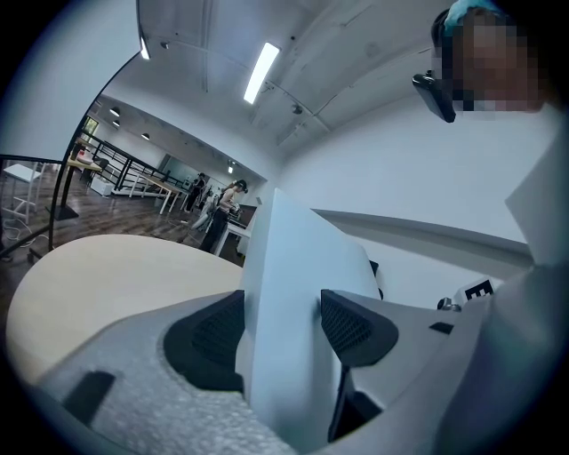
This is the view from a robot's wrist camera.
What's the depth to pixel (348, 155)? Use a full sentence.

The camera is separated from pixel (348, 155) by 166.5 centimeters.

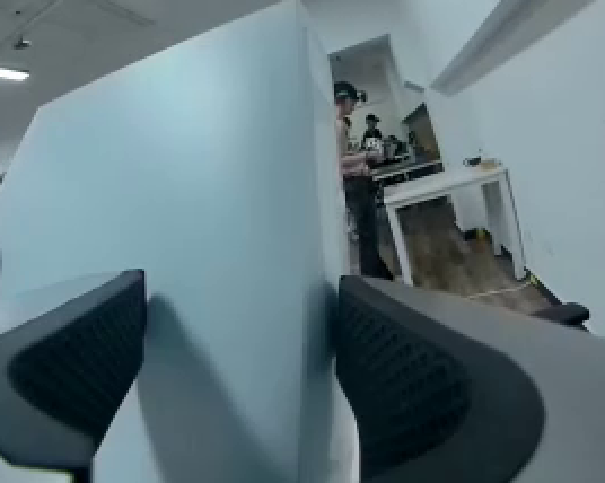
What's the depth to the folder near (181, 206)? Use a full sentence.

The camera is separated from the folder near (181, 206) by 11.6 centimeters.

